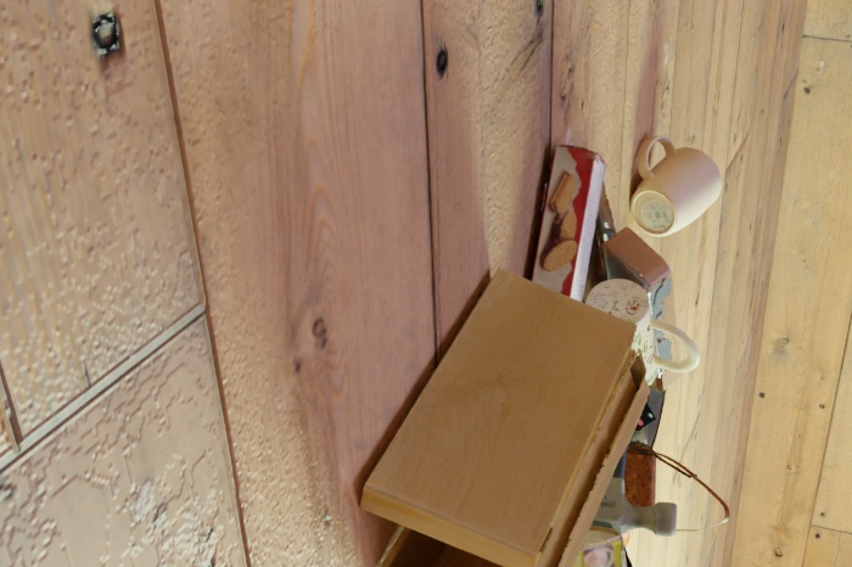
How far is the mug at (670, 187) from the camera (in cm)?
131.9
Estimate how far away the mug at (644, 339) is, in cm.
105.4
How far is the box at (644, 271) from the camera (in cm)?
115.4
